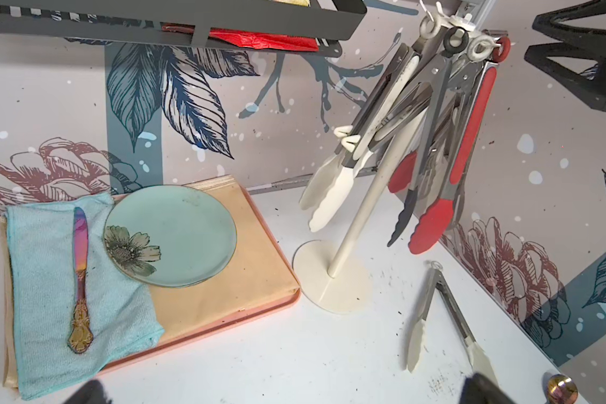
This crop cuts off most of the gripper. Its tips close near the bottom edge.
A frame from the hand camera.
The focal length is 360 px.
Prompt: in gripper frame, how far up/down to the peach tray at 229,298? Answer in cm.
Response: down by 27.9

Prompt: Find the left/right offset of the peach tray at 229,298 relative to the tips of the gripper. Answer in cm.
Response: left by 7.0

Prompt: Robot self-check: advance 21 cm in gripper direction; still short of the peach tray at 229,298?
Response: Yes

